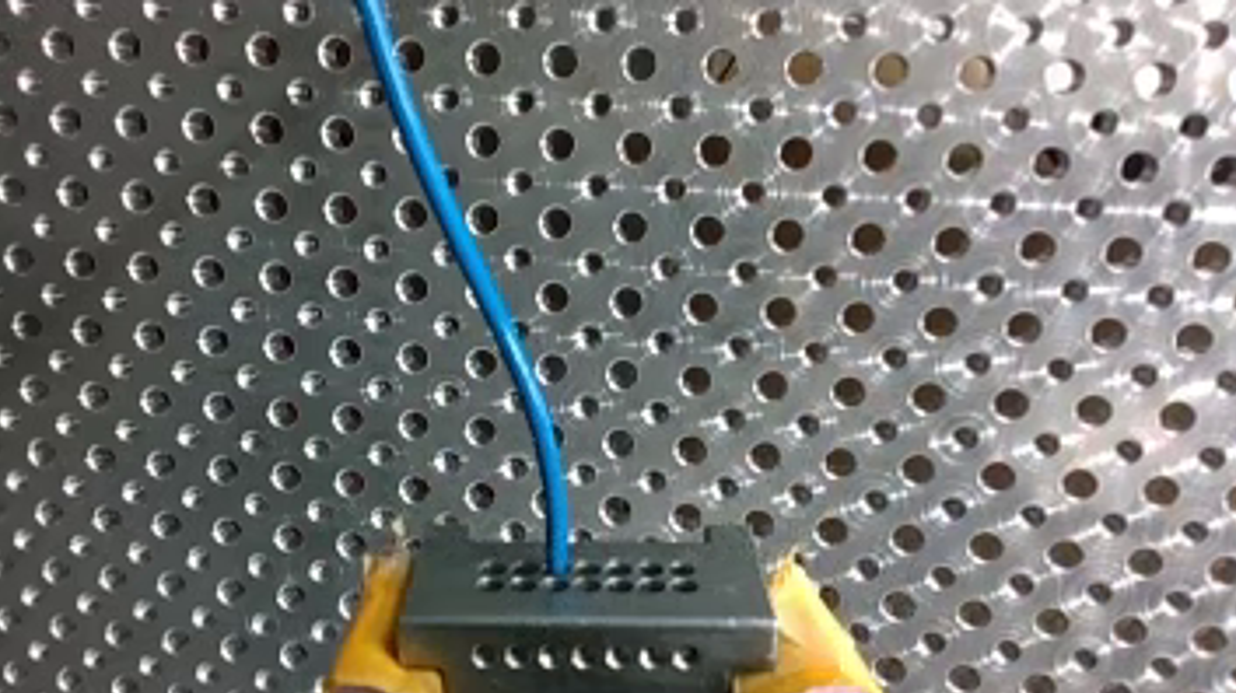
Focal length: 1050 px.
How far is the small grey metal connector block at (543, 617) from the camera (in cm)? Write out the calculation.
Physical size ≈ 4.1 cm
Edge pixels: (404, 617), (772, 617)
Size in the image = 772 - 404 = 368 px
Distance from the camera = focal length × physical size / size in the image = 1050 × 4.1 / 368 = 11.7 cm
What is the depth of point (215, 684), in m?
0.344
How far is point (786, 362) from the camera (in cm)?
28.0
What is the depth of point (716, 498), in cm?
29.5
